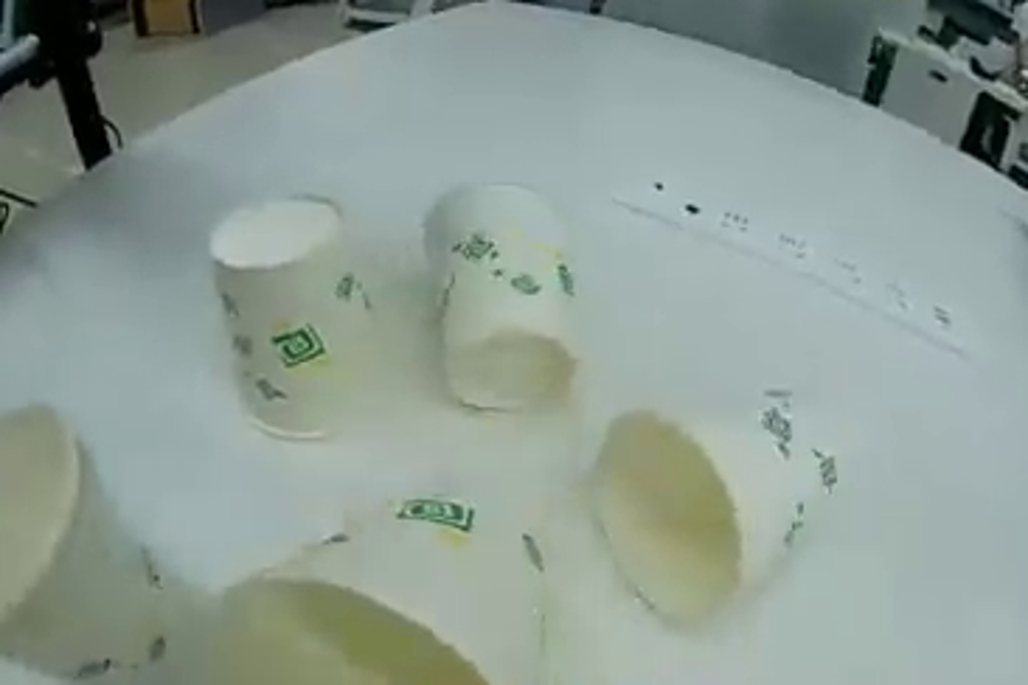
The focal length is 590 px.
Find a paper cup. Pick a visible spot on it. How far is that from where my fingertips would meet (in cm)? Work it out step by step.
Where the fingertips would meet: at (573, 645), depth ≈ 12.8 cm
Paper cup: at (495, 242), depth ≈ 23.5 cm
Forward = object depth - fingertip depth = 23.5 - 12.8 = 10.7 cm
Right of the fingertips ≈ -2.3 cm
Down from the fingertips ≈ -12.2 cm
Distance = √(forward² + right² + down²) = √(10.7² + (-2.3)² + (-12.2)²) = 16.4 cm
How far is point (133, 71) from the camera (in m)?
2.861
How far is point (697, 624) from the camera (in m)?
0.198
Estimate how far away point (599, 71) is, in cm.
59.7
